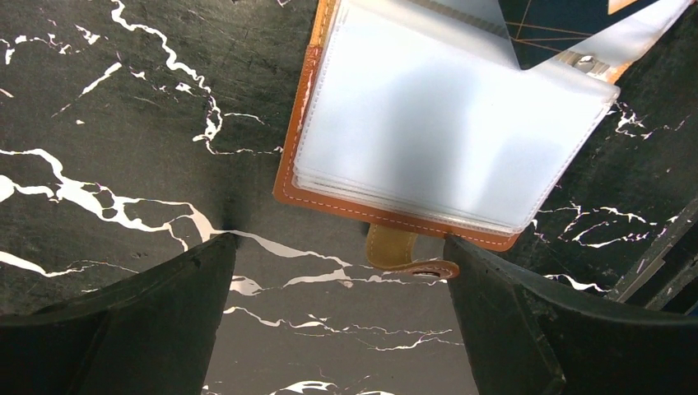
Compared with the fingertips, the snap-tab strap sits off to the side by 0.8 inches right.
